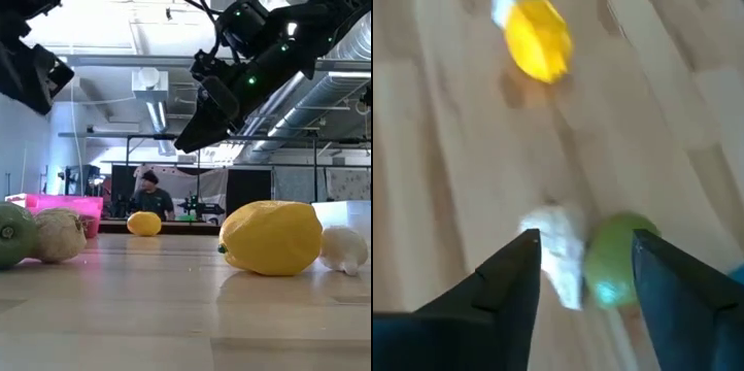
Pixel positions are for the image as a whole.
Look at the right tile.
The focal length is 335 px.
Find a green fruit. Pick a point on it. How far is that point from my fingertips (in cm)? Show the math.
Where the fingertips would meet: at (590, 246), depth ≈ 11.0 cm
Green fruit: at (617, 260), depth ≈ 19.1 cm
Forward = object depth − fingertip depth = 19.1 − 11.0 = 8.1 cm
Right of the fingertips ≈ 2.3 cm
Down from the fingertips ≈ 2.2 cm
Straight-line distance = √(forward² + right² + down²) = √(8.1² + 2.3² + 2.2²) = 8.7 cm
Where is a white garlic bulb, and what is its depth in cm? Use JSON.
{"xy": [552, 245], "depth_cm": 19.6}
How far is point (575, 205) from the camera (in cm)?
24.4
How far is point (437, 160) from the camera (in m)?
0.250
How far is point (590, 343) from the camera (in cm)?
21.1
